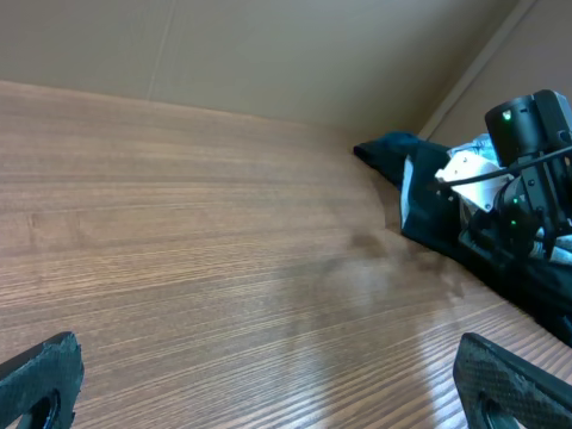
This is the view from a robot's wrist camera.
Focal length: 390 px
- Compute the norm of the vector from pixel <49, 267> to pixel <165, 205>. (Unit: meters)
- about 0.142 m
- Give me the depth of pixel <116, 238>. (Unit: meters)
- about 0.349 m
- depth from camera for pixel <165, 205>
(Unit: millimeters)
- about 416 mm
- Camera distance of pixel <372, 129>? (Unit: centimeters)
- about 95.9 cm
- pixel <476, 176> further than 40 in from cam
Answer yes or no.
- no
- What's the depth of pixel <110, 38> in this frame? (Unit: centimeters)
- about 52.5 cm
